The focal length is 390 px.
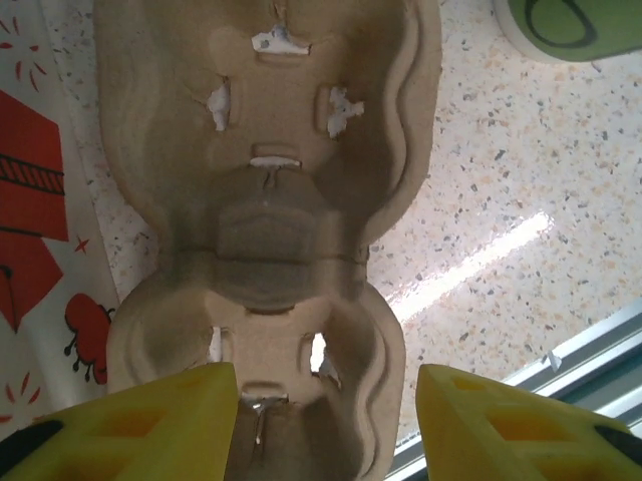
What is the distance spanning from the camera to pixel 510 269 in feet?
0.590

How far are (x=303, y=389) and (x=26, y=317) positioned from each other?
0.378 feet

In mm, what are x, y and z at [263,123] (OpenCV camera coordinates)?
(-24, -48, 162)

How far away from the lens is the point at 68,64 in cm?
15.5

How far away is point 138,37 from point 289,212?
71 mm

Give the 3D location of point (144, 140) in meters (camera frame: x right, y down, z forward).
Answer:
(-0.057, -0.032, 0.126)

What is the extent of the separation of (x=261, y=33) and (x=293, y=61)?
0.017 meters

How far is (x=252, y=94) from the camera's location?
6.29 inches

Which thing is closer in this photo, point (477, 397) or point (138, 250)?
point (477, 397)

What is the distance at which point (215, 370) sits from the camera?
0.084 metres

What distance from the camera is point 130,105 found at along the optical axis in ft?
0.398

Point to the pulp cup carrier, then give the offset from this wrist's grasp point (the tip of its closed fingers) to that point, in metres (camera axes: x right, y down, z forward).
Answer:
(271,200), offset (-0.018, -0.047, 0.039)

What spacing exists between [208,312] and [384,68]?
4.58 inches

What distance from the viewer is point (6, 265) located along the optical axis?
0.111 meters

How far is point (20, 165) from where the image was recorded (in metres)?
0.124

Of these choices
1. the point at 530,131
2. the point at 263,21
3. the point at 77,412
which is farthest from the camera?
the point at 530,131

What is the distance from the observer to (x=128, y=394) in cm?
7.3

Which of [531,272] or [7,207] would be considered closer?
[7,207]
